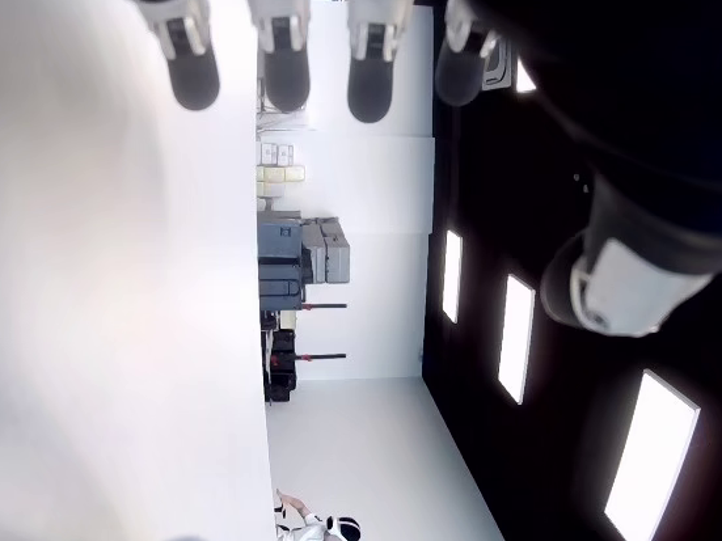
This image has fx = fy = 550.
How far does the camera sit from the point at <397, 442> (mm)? 4166 mm
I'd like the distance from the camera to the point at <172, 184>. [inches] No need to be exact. 6 in
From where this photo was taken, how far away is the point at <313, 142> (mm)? 4344 mm
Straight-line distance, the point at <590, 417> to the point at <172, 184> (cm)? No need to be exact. 320 cm
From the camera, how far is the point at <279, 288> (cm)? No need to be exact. 313 cm
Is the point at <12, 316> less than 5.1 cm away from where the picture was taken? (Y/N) N
